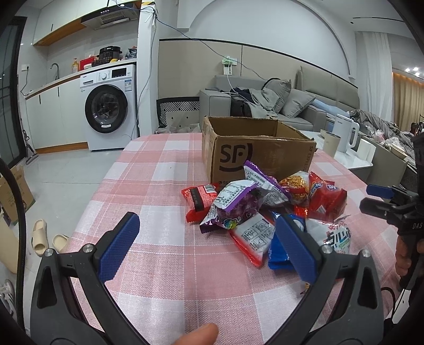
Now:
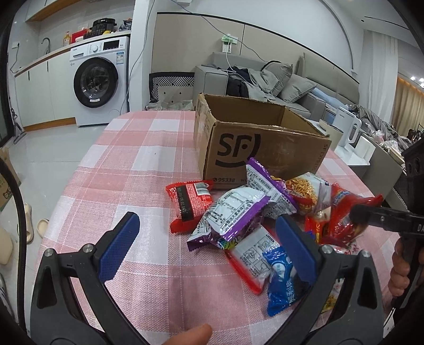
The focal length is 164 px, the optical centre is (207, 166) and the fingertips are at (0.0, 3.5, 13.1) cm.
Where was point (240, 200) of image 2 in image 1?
[236, 186]
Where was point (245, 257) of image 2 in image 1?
[245, 234]
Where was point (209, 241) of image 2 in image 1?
[216, 222]
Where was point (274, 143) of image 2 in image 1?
[265, 150]
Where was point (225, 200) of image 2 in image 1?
[226, 188]
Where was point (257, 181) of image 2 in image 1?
[253, 177]
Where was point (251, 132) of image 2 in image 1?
[244, 142]
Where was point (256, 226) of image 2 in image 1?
[253, 212]
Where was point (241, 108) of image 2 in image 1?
[239, 125]
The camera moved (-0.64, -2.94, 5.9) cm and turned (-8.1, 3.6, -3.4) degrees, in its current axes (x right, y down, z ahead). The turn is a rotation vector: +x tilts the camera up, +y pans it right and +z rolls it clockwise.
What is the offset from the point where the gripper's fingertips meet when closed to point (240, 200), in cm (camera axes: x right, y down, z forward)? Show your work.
Same point in image 1: (236, 186)
Lens distortion: small
With the camera's turn undone = (236, 186) rotated by (8.1, -3.6, 3.4) degrees = (225, 164)
Parallax in y = 164 - 200 = -36 px
Pixels from centre = 164 - 166 = -2 px
Depth = (focal length * move down - pixels from centre * move ahead) / parallax = (164 * (-2.94) - (-2) * 5.9) / (-36) = (-482.16 - (-11.8)) / (-36) = -470.36 / (-36) = 13.1 cm
Right of the camera: about 2.8 cm
Down from the camera: about 2.8 cm
From the fingertips = (right, down, depth) - fingertips = (2.8, 2.8, 13.1) - (0.0, 3.5, 13.1) = (2.8, -0.7, 0.0) cm
Between the fingers? maybe
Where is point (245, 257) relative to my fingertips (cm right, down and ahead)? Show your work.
Same point in image 1: (245, 234)
Lens distortion: too large to triangulate
Depth by eye: about 14.0 cm
Right of the camera: about 3.8 cm
Down from the camera: about 9.0 cm
From the fingertips = (right, down, depth) - fingertips = (3.8, 9.0, 14.0) - (0.0, 3.5, 13.1) = (3.8, 5.5, 0.9) cm
Between the fingers? no
